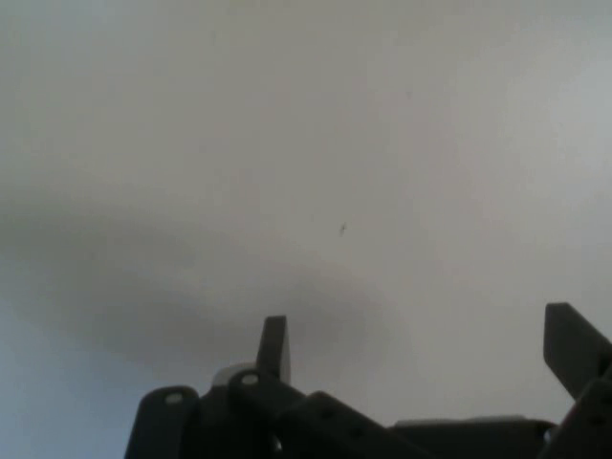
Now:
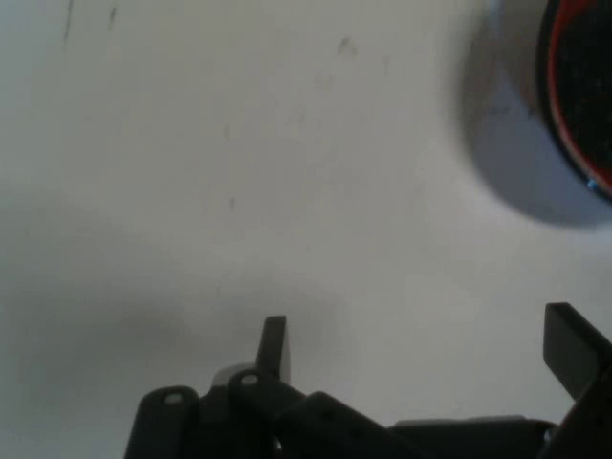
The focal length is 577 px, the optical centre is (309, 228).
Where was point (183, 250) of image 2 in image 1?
[367, 51]
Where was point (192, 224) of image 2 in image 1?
[377, 21]
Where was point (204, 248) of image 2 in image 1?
[390, 48]
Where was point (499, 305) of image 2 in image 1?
out of view
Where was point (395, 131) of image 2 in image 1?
out of view
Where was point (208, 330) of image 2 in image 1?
[396, 137]
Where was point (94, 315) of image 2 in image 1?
[280, 124]
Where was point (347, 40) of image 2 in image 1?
out of view
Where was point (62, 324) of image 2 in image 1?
[249, 135]
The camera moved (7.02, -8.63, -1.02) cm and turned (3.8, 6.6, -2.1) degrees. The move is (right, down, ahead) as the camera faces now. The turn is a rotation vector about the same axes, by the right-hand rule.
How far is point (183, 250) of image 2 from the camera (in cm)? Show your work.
In image 1: (367, 51)
Lens distortion: small
Without the rotation = (367, 51) rotated by (-3.8, -6.6, 2.1) degrees = (305, 94)
Disparity in y = 94 - 250 = -156 px
Pixels from centre = 94 - 228 = -134 px
Depth = (focal length * move down - pixels from centre * move ahead) / disparity = (577 * (-8.63) - (-134) * (-1.02)) / (-156) = (-4979.51 - 136.68) / (-156) = -5116.19 / (-156) = 32.8 cm
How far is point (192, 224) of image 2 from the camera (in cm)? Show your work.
In image 1: (377, 21)
Lens distortion: small
Without the rotation = (377, 21) rotated by (-3.8, -6.6, 2.1) degrees = (316, 66)
Disparity in y = 66 - 224 = -158 px
Pixels from centre = 66 - 228 = -162 px
Depth = (focal length * move down - pixels from centre * move ahead) / disparity = (577 * (-8.63) - (-162) * (-1.02)) / (-158) = (-4979.51 - 165.24) / (-158) = -5144.75 / (-158) = 32.6 cm
